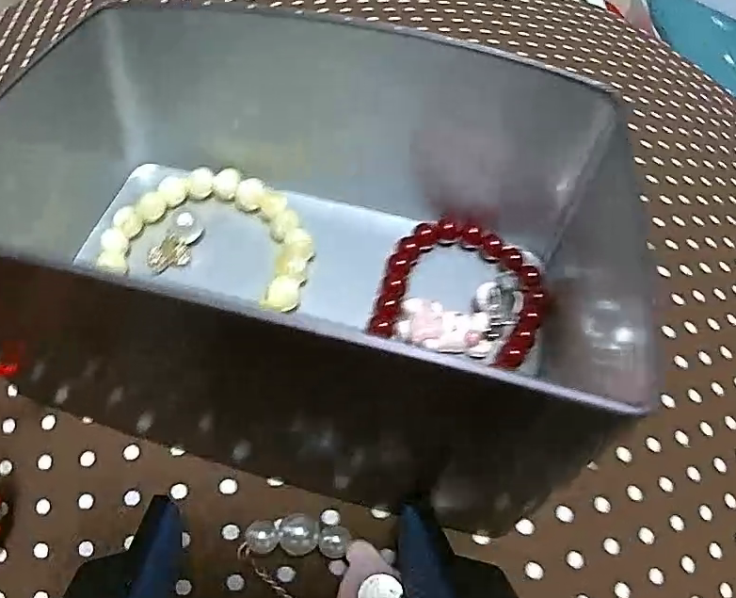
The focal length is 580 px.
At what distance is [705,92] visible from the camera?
29.0 centimetres

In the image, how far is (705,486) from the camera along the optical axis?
5.66 inches

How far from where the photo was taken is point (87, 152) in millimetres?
152

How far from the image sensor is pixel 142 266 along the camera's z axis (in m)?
0.163

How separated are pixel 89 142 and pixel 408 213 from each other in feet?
0.324

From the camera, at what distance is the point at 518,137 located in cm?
14.9

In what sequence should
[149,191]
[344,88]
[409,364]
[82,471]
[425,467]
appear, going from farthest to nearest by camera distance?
[149,191], [344,88], [82,471], [425,467], [409,364]

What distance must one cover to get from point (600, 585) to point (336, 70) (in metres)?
0.148

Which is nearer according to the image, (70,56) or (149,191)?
(70,56)

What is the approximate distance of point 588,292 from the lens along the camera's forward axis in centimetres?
12.6

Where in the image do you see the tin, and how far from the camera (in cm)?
(478,150), 15.6 cm

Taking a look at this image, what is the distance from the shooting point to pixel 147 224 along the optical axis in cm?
17.1

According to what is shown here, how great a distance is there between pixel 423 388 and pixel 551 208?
0.320ft

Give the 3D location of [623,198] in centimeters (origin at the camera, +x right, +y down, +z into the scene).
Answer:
(5.4, -2.2, 11.4)

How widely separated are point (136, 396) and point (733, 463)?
17.0cm

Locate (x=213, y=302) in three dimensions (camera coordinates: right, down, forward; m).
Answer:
(-0.022, 0.000, 0.082)

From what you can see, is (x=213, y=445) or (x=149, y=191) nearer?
(x=213, y=445)

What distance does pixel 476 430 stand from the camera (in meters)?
0.090
